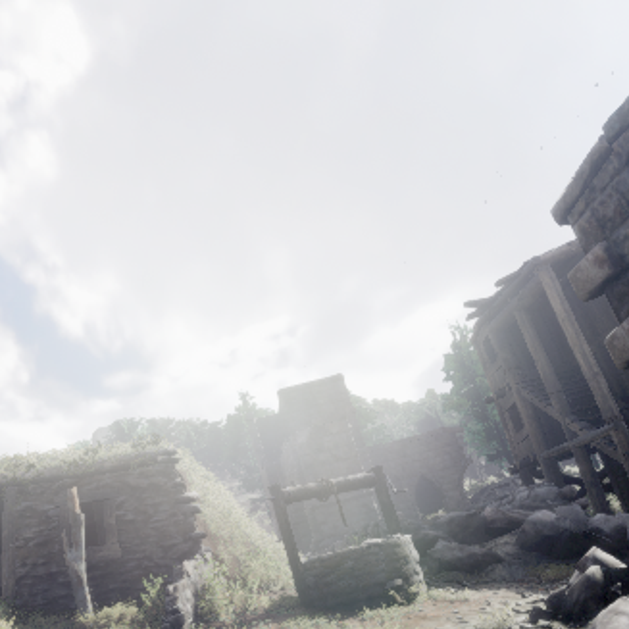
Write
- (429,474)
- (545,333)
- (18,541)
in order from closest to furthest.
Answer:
(18,541), (545,333), (429,474)

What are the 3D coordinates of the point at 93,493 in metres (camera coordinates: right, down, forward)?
(-4.44, 3.61, 11.57)

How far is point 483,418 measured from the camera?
40563 mm

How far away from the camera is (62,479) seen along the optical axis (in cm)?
1176

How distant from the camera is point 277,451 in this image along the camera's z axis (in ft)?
116

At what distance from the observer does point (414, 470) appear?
3688cm

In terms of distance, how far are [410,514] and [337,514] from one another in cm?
1010

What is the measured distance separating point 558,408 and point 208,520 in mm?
13489

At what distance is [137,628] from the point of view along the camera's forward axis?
813 centimetres

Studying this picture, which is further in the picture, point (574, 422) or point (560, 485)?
point (560, 485)

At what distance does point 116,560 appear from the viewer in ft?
36.4

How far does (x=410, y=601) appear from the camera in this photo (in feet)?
29.8

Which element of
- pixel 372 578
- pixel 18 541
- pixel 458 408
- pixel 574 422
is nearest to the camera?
pixel 372 578

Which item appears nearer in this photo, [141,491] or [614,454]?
[141,491]

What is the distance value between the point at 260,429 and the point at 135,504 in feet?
98.9

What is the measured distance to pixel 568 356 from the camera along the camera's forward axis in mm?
24177

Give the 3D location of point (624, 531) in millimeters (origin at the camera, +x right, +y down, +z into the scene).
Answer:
(5182, 3782, 11157)

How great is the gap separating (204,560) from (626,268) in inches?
307

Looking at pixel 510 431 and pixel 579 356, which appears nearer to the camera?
pixel 579 356

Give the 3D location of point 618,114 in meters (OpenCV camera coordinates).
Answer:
(2.84, -1.88, 6.54)

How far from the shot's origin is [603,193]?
6973 millimetres

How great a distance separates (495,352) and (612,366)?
4372mm

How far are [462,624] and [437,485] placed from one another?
30052 millimetres
